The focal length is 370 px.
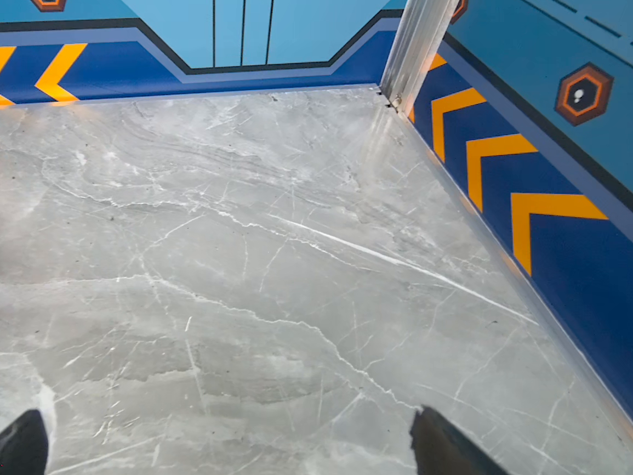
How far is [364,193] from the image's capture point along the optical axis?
39.4 centimetres

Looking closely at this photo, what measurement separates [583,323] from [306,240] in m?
0.254

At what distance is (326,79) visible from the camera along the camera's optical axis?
0.540m

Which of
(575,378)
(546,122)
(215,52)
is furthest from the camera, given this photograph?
(215,52)

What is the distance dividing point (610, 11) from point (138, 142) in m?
0.425

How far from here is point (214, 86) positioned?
19.07 inches

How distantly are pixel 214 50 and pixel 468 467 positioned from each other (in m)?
0.483

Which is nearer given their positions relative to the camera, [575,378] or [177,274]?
[177,274]

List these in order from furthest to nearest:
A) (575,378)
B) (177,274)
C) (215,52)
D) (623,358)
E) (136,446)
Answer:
(215,52), (623,358), (575,378), (177,274), (136,446)

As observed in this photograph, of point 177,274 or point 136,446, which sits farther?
point 177,274

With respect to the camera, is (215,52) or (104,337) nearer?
(104,337)

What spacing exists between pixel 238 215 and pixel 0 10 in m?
0.345

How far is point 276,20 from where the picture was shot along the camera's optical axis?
0.453 metres

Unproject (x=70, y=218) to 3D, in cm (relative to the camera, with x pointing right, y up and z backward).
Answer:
(-22.6, 1.6, -29.9)

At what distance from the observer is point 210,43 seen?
441 millimetres

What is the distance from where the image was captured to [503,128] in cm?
44.0

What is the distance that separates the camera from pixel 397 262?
1.148 ft

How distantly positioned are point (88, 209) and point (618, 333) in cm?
46.5

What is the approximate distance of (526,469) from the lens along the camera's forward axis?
0.274 meters

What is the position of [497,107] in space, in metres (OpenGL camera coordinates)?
(0.185, 0.132, -0.445)

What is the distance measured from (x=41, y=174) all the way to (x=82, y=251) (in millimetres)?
112

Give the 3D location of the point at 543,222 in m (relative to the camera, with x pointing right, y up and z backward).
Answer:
(0.209, 0.016, -0.416)

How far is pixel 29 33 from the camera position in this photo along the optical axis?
0.353 m
